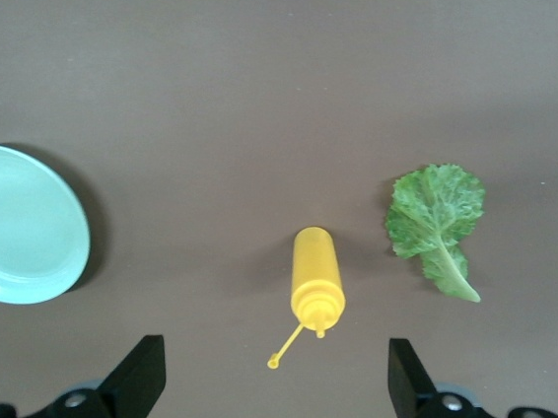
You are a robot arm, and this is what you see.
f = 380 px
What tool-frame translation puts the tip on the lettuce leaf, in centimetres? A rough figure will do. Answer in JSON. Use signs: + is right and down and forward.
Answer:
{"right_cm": 16, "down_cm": -2, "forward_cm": 28}
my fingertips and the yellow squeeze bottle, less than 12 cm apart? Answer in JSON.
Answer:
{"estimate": false}
